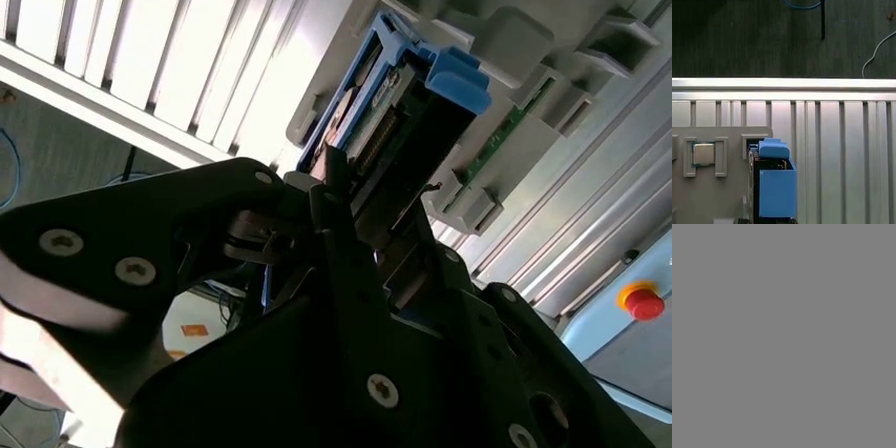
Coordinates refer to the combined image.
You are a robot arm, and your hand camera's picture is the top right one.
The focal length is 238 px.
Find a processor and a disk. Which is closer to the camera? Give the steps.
Processor: at (703, 153), depth ≈ 35.3 cm
Disk: at (776, 187), depth ≈ 12.1 cm
Compare the depths: 12.1 < 35.3
Closer: disk
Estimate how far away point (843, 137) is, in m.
0.384
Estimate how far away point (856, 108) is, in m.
0.386
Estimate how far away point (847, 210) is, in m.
0.377
